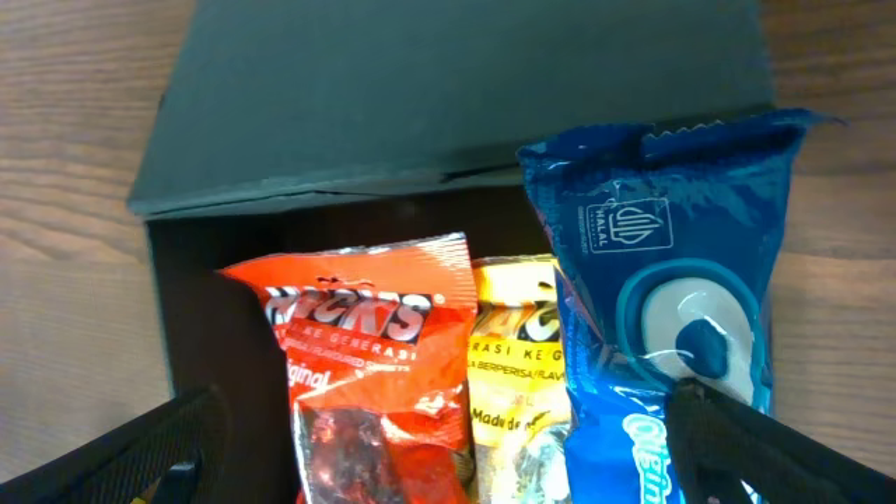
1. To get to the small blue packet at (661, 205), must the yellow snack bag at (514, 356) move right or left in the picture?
right
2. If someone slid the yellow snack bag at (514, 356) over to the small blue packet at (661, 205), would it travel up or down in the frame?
up
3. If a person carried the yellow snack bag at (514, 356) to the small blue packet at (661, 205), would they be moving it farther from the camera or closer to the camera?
closer
